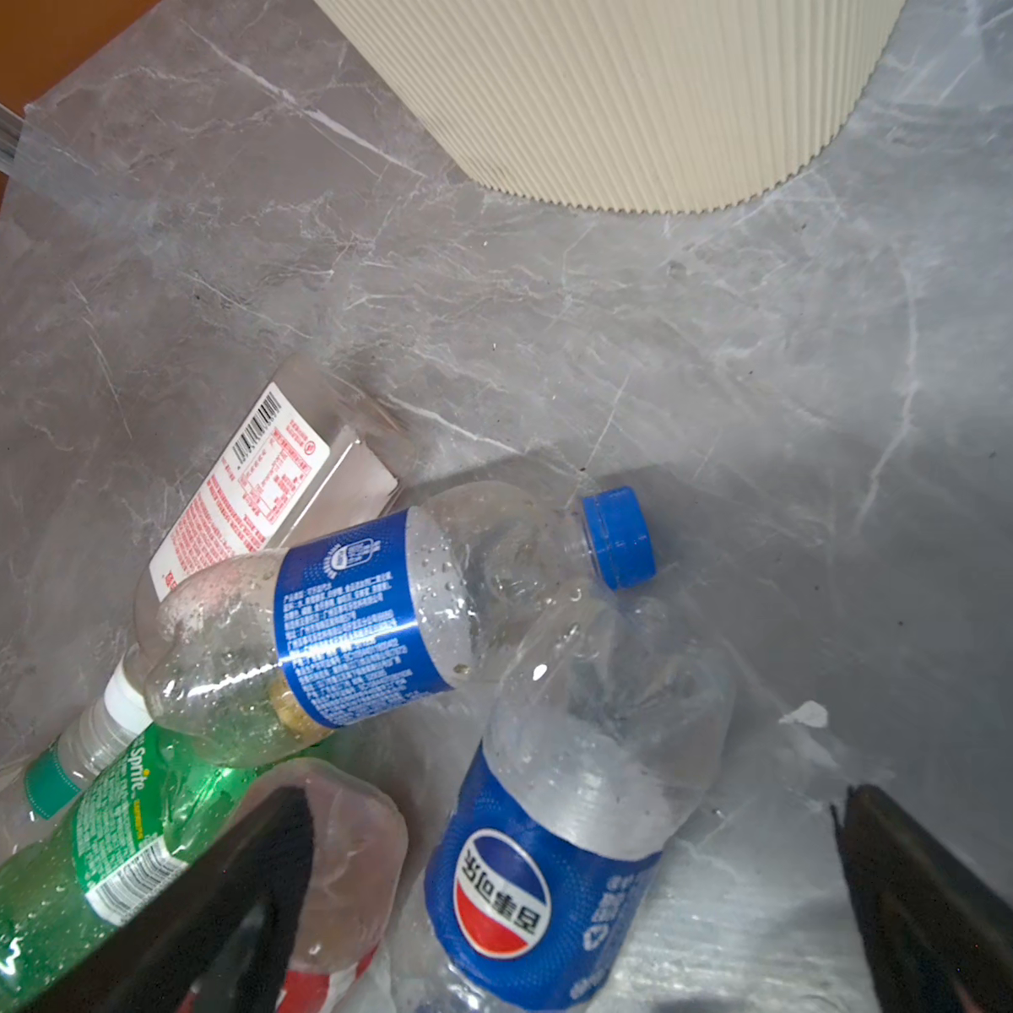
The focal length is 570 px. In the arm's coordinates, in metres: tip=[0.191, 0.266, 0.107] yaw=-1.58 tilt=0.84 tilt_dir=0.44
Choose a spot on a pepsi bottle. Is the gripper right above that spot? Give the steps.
Pepsi bottle: pixel (554, 842)
Where the gripper would land: (640, 775)
Error right in the picture ≈ -0.021 m
Error up in the picture ≈ -0.015 m
Picture right, in the arm's axes = (cos(yaw), sin(yaw)) = (cos(-1.58), sin(-1.58)) = (-0.009, -1.000)
Picture up, in the arm's axes = (-sin(yaw), cos(yaw)) = (1.000, -0.009)
Move = error right × picture right + error up × picture up = -0.021 × (-0.009, -1.000) + (-0.015) × (1.000, -0.009) = (-0.015, 0.021) m
Target = tip + move = (0.191, 0.266) + (-0.015, 0.021) = (0.176, 0.287) m
Length of the move = √((-0.015)² + 0.021²) = 0.026 m
Lined up (within 0.02 m)? 0.026 ≥ 0.02, so no
